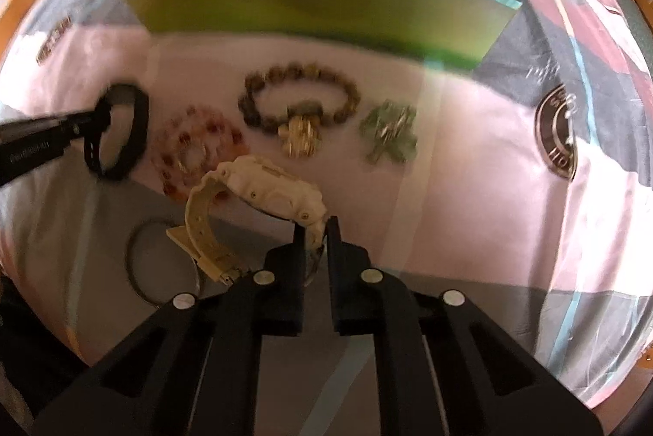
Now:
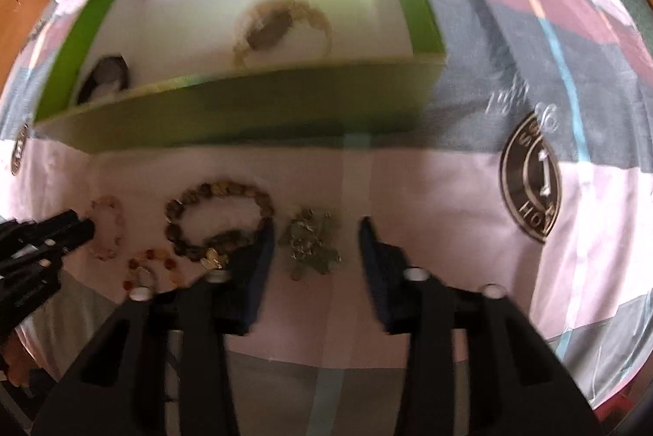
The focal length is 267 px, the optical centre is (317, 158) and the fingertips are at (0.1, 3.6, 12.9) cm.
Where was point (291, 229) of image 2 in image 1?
[378, 113]
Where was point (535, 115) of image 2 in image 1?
[563, 86]
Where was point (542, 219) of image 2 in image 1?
[567, 161]
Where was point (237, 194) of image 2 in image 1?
[327, 79]
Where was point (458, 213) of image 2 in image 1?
[505, 142]
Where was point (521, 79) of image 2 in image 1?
[554, 62]
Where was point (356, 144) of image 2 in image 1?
[431, 66]
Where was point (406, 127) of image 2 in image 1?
[468, 66]
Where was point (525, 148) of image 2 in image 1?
[555, 107]
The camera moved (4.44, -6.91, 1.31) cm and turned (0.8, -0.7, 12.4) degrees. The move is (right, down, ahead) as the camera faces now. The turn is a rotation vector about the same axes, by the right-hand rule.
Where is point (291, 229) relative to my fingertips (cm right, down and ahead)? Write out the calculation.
In image 1: (378, 113)
Lens distortion: small
Corrected for the turn = (378, 113) rotated by (-0.8, 0.7, -12.4) degrees = (371, 104)
Disparity in y = 104 - 229 = -125 px
Pixels from centre = 104 - 158 = -54 px
Depth = (focal length · move down - pixels from centre · move ahead) / disparity = (267 · (-6.91) - (-54) · 1.31) / (-125) = (-1844.97 - (-70.74)) / (-125) = -1774.23 / (-125) = 14.2 cm
Right of the camera = (x - centre x) · depth / focal length = (291 - 317) · 14.2 / 267 = -1.4 cm
Down from the camera = (y - centre y) · depth / focal length = (229 - 158) · 14.2 / 267 = 3.8 cm
Offset = (right, down, depth) - fingertips = (-1.4, 3.8, 14.2) - (0.1, 3.6, 12.9) = (-1.5, 0.2, 1.3) cm
Is that point where the fingertips would close? maybe
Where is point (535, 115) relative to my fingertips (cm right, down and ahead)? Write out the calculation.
In image 1: (563, 86)
Lens distortion: too large to triangulate
Depth by eye ≈ 12.3 cm
Right of the camera ≈ 13.5 cm
Down from the camera ≈ -2.6 cm
Offset = (right, down, depth) - fingertips = (13.5, -2.6, 12.3) - (0.1, 3.6, 12.9) = (13.4, -6.2, -0.6) cm
Is that point where the fingertips would close? no
